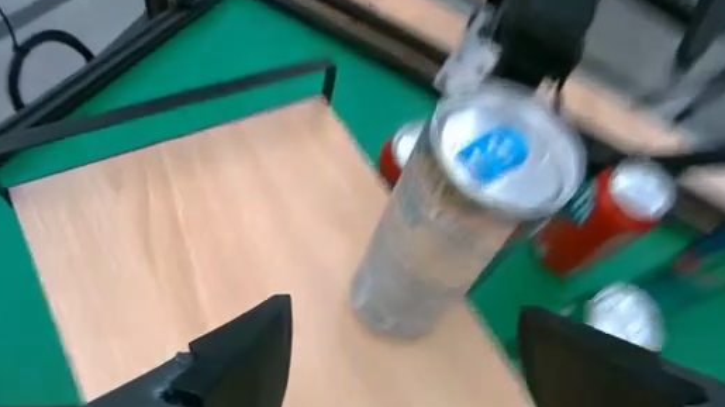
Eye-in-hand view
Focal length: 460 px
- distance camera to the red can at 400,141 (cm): 35.0
